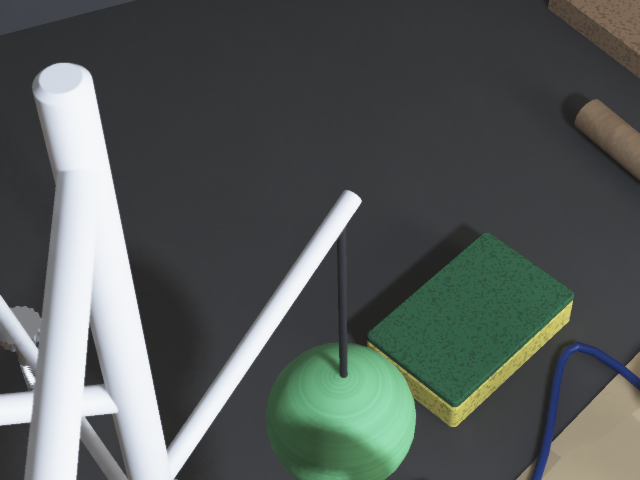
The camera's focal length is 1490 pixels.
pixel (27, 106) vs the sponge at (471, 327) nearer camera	the sponge at (471, 327)
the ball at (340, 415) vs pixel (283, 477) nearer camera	the ball at (340, 415)
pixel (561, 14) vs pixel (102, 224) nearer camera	pixel (102, 224)
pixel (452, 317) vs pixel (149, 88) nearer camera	pixel (452, 317)
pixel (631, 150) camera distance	99.9 centimeters
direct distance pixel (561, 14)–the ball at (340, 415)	56.8 centimeters
